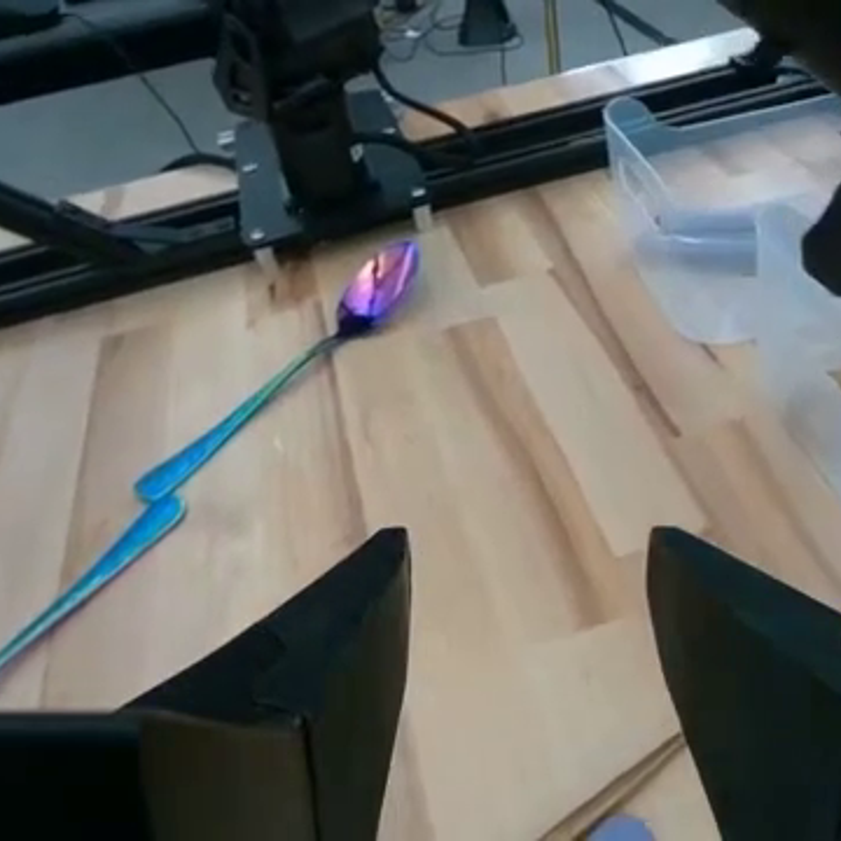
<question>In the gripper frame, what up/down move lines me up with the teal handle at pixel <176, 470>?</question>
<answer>9.6 centimeters down</answer>
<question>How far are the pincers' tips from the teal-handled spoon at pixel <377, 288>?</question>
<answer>33.4 centimeters</answer>
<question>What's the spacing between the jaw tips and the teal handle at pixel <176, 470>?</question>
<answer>30.5 centimeters</answer>
